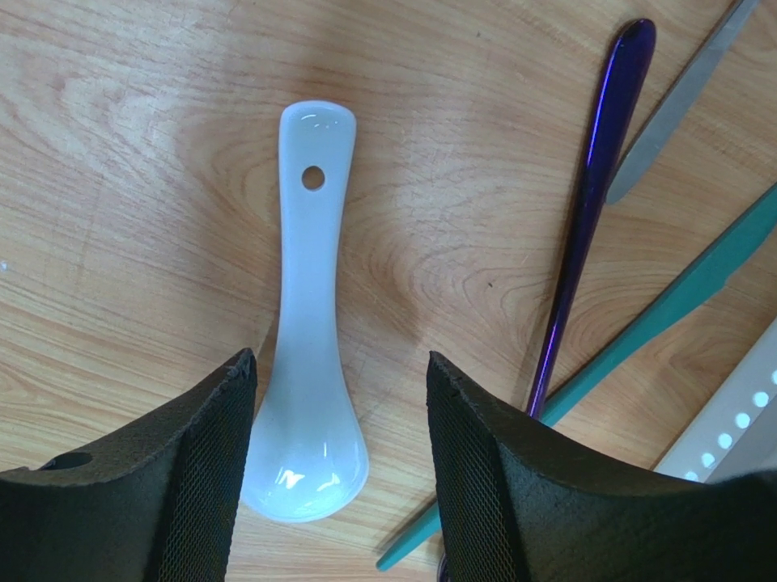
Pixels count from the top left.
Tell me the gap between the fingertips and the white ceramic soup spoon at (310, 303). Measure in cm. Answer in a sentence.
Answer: I estimate 1.9 cm.
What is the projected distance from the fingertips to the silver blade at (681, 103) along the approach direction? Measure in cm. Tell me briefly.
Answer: 4.5 cm or so.
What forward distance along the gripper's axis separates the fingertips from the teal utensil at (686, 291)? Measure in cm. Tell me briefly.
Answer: Approx. 2.4 cm.
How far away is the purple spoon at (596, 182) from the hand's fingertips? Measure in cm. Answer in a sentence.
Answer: I estimate 8.5 cm.
